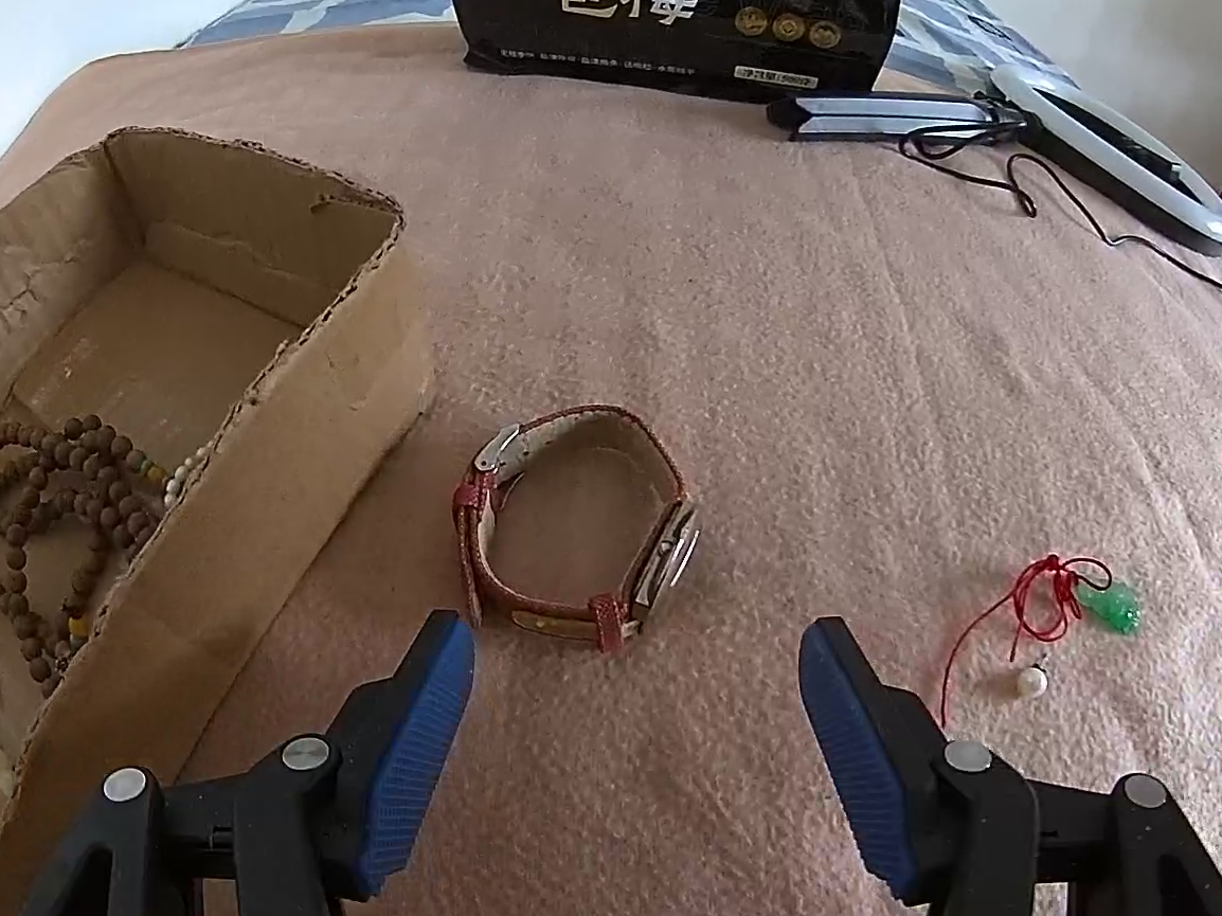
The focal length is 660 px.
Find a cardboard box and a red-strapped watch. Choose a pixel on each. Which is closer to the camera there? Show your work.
Cardboard box: pixel (191, 290), depth: about 19.1 cm
Red-strapped watch: pixel (614, 615), depth: about 13.4 cm
Depths: 13.4 < 19.1
Answer: red-strapped watch
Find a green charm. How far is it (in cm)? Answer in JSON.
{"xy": [1114, 606], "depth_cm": 16.0}
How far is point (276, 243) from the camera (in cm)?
16.5
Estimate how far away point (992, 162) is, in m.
0.330
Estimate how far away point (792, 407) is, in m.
0.195
